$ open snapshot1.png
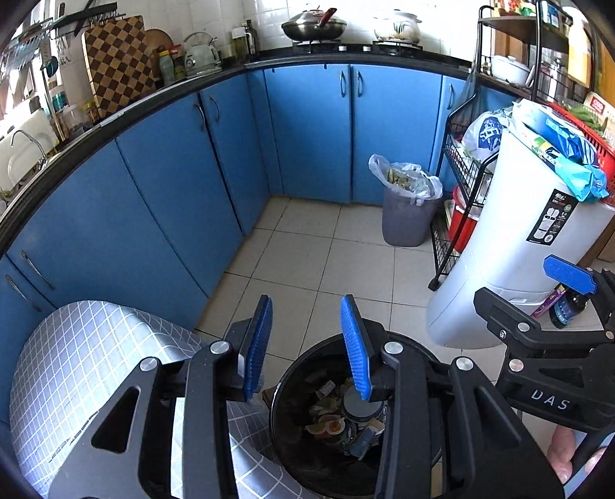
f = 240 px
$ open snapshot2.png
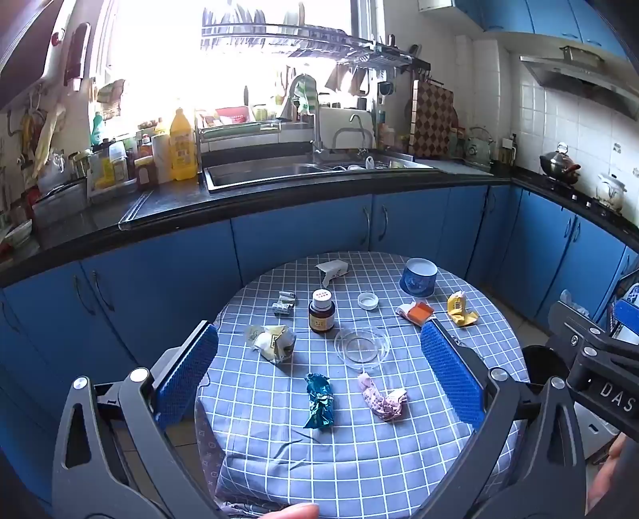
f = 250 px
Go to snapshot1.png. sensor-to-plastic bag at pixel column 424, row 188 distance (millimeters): 834
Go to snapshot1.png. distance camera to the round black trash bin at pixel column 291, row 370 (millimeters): 254
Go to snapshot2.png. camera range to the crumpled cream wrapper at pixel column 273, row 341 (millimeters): 339
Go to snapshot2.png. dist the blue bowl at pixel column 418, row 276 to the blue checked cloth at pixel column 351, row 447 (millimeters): 337
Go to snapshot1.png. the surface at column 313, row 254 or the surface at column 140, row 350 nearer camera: surface at column 140, row 350
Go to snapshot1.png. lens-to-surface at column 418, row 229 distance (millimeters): 949
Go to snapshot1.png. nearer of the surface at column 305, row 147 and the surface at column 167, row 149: surface at column 167, row 149
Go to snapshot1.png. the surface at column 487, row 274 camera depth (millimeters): 463
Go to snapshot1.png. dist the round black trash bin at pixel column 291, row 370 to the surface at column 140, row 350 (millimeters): 177
